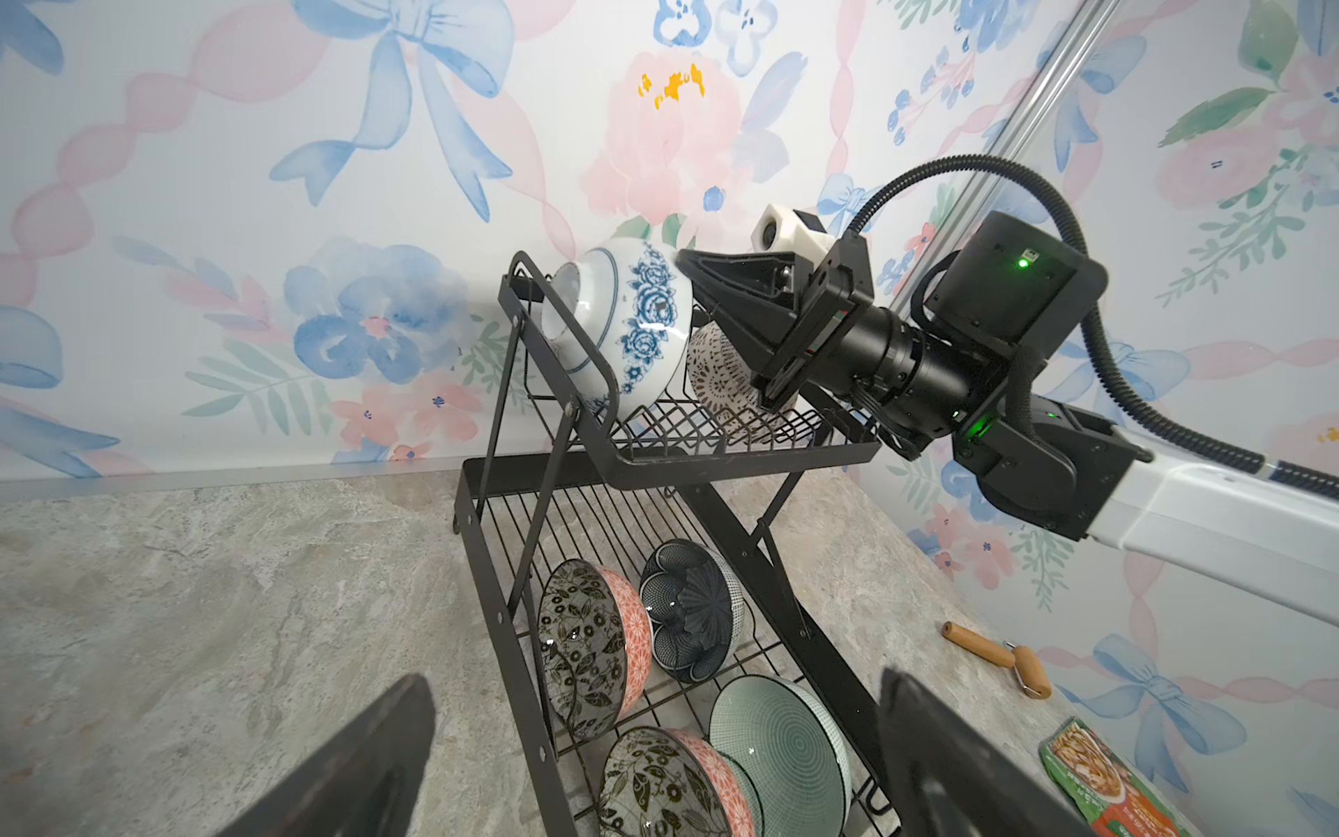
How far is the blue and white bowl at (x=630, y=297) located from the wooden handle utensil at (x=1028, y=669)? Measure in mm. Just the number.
711

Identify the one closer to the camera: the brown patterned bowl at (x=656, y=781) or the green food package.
brown patterned bowl

